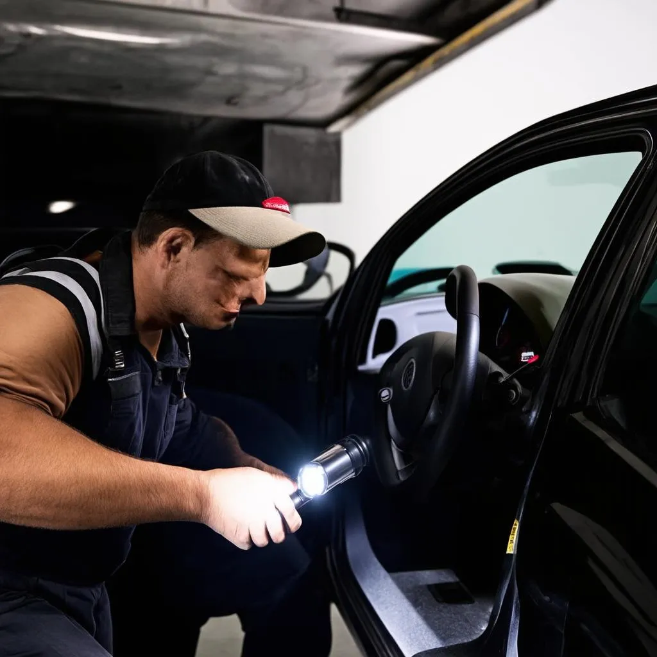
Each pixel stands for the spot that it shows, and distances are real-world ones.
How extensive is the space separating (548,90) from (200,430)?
110 centimetres

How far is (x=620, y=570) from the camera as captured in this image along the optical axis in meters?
0.70

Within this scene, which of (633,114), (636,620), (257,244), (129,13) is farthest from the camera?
(129,13)

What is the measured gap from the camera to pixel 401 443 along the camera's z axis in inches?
48.3

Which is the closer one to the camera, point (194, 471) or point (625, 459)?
point (625, 459)

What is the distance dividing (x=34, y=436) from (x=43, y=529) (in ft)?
0.93

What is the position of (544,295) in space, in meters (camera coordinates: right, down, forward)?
(0.35, -0.05, 1.17)

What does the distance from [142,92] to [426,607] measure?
241 centimetres

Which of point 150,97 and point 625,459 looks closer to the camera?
point 625,459

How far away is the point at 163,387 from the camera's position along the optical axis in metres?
1.29

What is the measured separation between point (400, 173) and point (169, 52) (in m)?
1.12

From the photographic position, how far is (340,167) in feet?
8.96

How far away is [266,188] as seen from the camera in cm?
122

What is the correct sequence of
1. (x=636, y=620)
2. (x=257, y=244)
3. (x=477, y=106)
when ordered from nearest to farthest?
1. (x=636, y=620)
2. (x=257, y=244)
3. (x=477, y=106)

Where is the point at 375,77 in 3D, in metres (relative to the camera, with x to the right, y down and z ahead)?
(0.18, -0.98, 2.86)

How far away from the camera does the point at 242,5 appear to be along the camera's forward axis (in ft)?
8.39

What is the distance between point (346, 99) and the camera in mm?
2912

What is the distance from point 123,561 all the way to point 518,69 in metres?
1.49

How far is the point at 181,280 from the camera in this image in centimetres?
120

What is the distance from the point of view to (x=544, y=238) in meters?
1.91

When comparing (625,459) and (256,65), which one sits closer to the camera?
(625,459)

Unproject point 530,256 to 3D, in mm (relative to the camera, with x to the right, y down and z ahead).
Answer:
(536, -190, 1944)

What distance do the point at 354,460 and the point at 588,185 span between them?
84 cm
